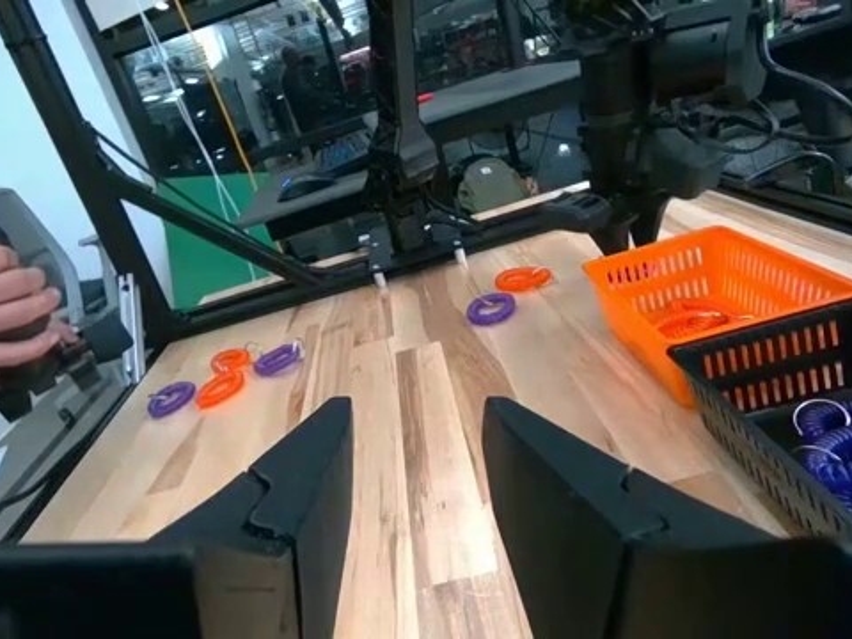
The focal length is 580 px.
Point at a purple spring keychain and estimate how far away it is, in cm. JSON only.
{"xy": [171, 398], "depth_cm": 59.7}
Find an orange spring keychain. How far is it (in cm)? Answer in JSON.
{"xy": [526, 277], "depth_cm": 60.5}
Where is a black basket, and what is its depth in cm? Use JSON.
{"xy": [845, 352], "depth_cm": 31.4}
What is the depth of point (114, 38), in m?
2.875
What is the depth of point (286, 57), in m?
2.986
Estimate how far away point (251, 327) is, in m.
0.737
